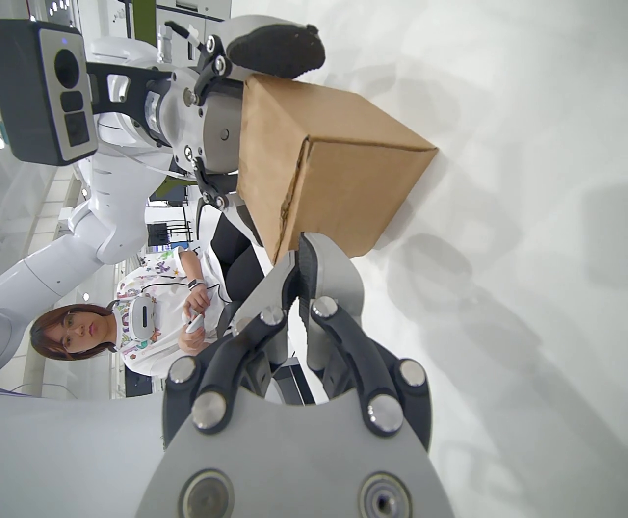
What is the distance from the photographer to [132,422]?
331 mm

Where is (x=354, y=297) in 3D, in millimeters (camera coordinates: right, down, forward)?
(18, 21, 90)

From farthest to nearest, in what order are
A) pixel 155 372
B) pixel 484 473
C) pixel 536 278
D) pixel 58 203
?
pixel 58 203 > pixel 155 372 > pixel 484 473 > pixel 536 278

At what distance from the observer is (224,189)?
0.17 metres

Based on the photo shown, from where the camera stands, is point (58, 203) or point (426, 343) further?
point (58, 203)

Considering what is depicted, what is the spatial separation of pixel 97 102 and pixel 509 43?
0.24 meters

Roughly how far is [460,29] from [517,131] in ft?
0.19

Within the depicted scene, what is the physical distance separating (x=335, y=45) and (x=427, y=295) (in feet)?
0.65

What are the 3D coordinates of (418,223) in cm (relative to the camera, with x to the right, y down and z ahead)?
(6.7, -1.3, 14.0)

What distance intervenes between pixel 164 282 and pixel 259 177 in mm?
901

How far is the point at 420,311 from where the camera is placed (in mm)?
148

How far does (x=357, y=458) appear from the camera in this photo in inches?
1.91

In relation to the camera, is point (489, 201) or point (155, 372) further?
point (155, 372)

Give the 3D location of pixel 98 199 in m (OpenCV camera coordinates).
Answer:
(-0.291, -0.061, 0.308)

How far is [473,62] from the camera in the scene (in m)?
0.10

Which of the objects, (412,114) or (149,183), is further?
(149,183)

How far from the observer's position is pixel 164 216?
4461 millimetres

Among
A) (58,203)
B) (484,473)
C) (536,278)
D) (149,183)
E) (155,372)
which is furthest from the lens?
(58,203)

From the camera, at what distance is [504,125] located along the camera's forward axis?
9.4 cm

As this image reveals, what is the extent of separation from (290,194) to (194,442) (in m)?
0.10

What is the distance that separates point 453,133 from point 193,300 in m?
0.86

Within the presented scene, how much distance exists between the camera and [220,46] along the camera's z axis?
0.13m

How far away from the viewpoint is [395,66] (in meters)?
0.14
